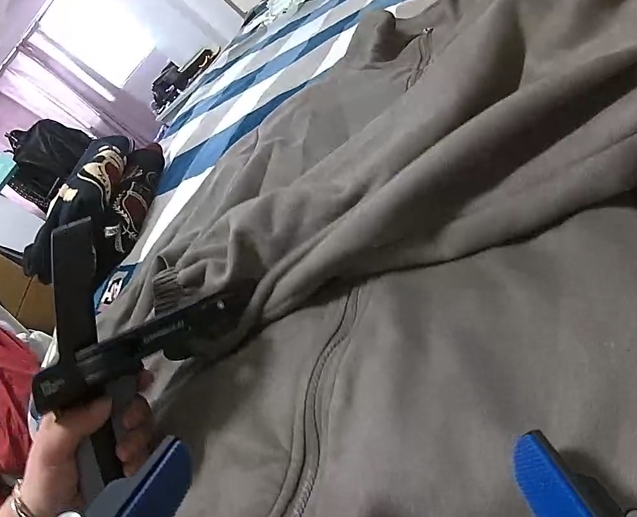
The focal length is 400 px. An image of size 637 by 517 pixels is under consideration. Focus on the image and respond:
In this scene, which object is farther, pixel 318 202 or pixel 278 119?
pixel 278 119

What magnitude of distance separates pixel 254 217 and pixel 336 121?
0.128m

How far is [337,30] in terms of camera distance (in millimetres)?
717

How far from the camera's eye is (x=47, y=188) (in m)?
2.264

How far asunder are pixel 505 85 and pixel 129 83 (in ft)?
14.848

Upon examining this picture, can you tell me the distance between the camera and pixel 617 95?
0.471 feet

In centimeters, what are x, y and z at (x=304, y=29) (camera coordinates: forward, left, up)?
(93.8, 5.1, 62.0)

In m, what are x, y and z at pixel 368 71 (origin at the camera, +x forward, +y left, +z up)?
(0.370, -0.046, 0.192)

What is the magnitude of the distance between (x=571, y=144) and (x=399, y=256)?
0.368ft

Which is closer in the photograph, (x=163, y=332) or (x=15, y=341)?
(x=163, y=332)

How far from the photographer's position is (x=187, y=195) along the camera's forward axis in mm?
660

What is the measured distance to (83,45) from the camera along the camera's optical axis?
316.0 centimetres

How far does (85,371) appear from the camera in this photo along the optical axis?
0.617 ft

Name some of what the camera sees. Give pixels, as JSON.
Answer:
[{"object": "bright window", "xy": [50, 47]}, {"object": "taupe jacket", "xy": [480, 349]}]

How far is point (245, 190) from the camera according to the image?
37.1cm

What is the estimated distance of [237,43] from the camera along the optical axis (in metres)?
1.462

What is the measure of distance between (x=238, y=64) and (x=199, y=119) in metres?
0.302

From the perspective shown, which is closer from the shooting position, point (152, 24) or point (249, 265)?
point (249, 265)
